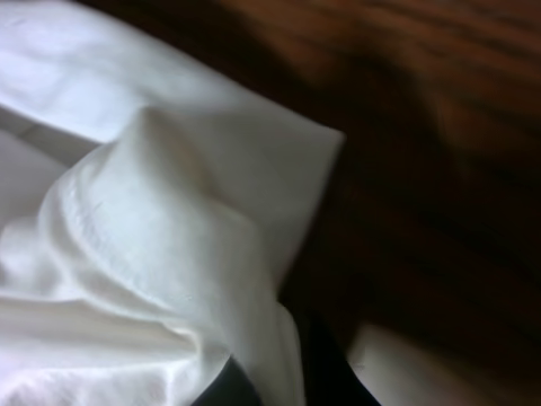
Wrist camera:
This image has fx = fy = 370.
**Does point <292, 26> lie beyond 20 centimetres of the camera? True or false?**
False.

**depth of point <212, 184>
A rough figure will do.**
Approximately 11 centimetres.

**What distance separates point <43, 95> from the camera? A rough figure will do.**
Approximately 14 centimetres.

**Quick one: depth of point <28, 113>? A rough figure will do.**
Approximately 14 centimetres.

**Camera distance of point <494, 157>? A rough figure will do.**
Approximately 8 centimetres.

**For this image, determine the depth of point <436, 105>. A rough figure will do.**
Approximately 9 centimetres.

